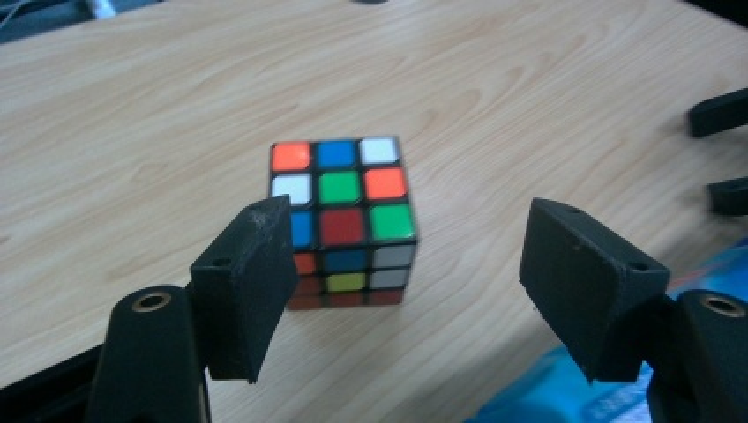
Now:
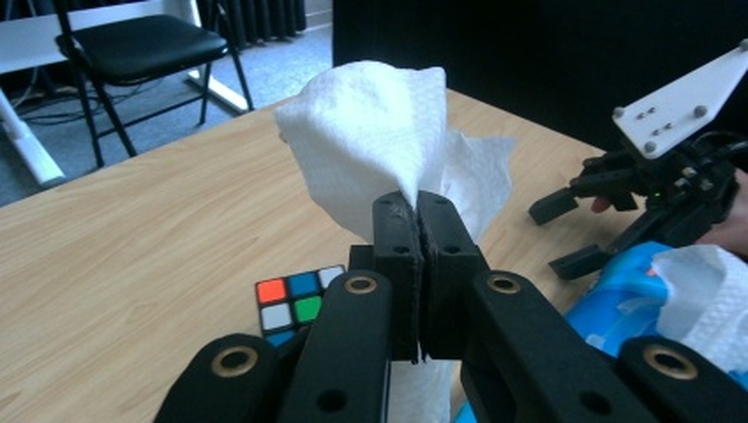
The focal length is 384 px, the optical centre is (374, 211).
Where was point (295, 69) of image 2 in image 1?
out of view
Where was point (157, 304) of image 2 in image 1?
[169, 165]
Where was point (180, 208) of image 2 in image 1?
[212, 62]
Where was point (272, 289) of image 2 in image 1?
[292, 155]
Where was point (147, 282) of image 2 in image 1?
[161, 139]
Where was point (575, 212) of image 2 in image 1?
[738, 128]
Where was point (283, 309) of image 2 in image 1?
[302, 182]
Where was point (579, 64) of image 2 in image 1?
out of view
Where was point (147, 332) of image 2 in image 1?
[152, 194]
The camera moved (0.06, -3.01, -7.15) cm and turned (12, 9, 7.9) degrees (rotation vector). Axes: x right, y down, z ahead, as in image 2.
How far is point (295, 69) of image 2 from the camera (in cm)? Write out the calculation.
Match in image 1: out of view, so can't triangulate
Estimated depth ≈ 203.1 cm
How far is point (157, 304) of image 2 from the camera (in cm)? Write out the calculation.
Match in image 1: (169, 165)
Lens distortion: small
With the camera's turn undone = (169, 165) rotated by (-12, -9, -7.9) degrees = (83, 281)
Shift in x = 83 − 157 = -74 px
Pixels from centre = 83 − 374 = -291 px
Depth = (focal length × move right − pixels from centre × move ahead) / shift = (384 × 0.06 − (-291) × (-7.15)) / (-74) = (23.04 − 2080.65) / (-74) = -2057.61 / (-74) = 27.8 cm
